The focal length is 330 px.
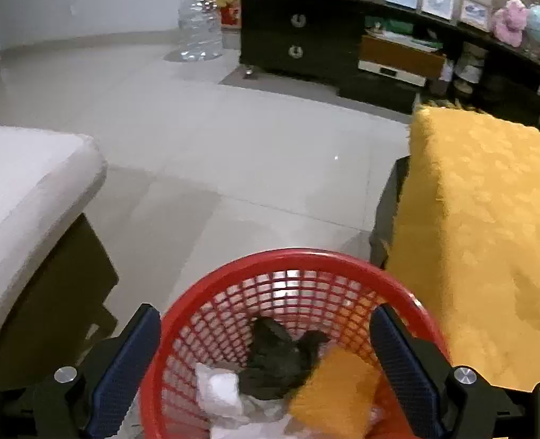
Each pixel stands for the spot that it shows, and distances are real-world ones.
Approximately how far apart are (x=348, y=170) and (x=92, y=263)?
771 millimetres

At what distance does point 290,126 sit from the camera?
1122 mm

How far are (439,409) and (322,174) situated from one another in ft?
3.02

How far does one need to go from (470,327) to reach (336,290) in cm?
12.2

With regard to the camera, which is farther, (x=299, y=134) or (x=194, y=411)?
(x=299, y=134)

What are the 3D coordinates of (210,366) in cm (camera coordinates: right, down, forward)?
(-5.2, 12.8, 26.4)

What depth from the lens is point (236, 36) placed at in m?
1.64

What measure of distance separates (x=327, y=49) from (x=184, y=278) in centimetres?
104.6

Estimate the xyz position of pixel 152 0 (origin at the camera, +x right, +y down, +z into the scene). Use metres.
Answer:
(-0.720, -1.363, 1.609)

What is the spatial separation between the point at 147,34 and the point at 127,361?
88.17 inches

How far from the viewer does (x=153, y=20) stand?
1.71 metres

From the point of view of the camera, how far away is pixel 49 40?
6.358 ft

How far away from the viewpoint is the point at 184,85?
4.420ft

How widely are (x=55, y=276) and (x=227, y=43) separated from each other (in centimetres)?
171.0

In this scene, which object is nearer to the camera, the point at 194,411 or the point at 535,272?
the point at 194,411

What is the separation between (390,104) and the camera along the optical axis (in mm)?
1278

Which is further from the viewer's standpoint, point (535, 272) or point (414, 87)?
point (414, 87)

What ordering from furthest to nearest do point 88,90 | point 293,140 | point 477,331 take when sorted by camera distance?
point 88,90
point 293,140
point 477,331

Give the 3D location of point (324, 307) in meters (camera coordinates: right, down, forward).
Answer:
(0.048, 0.077, 0.280)

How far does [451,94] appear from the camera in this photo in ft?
4.31

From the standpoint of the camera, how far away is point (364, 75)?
1.23 m

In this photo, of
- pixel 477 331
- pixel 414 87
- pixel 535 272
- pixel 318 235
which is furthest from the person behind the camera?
pixel 414 87

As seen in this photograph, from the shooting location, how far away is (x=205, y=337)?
0.835ft
